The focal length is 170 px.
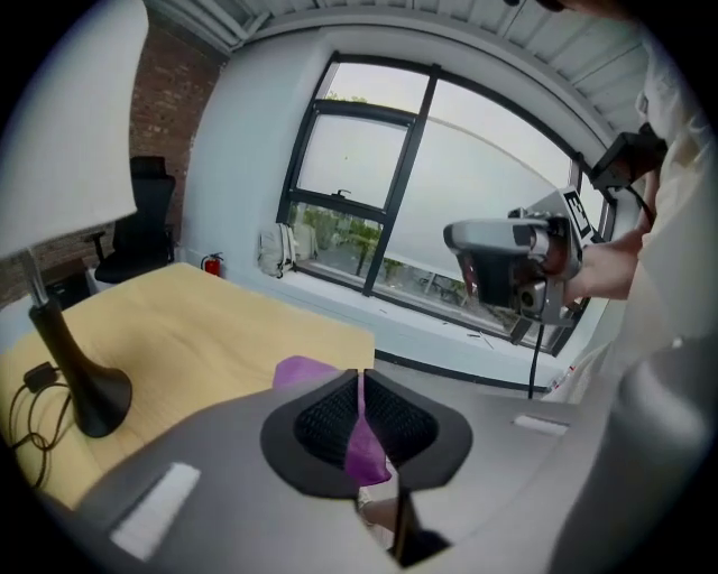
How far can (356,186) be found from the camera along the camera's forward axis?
48.33 inches

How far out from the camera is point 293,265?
1.401 meters

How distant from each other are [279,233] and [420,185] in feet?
3.703

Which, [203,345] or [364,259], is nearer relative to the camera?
[203,345]

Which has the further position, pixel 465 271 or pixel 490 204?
pixel 490 204

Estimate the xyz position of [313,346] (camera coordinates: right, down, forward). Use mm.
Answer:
(-77, 105, 280)

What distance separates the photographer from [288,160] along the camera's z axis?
1.160 metres

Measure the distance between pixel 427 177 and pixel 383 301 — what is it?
1.061 m

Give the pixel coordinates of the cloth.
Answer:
(301, 370)

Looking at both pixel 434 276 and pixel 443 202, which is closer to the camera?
pixel 443 202

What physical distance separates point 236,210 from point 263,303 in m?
1.265

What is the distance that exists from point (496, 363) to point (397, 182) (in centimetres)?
174.5

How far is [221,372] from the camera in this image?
7.07 inches

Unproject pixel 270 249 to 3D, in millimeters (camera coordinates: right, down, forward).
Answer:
(-658, -283, 1186)

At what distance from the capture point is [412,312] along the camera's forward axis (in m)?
1.406

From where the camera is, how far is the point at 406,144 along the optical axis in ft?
3.390

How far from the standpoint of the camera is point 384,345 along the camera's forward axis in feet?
4.184

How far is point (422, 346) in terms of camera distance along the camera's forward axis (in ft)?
4.042
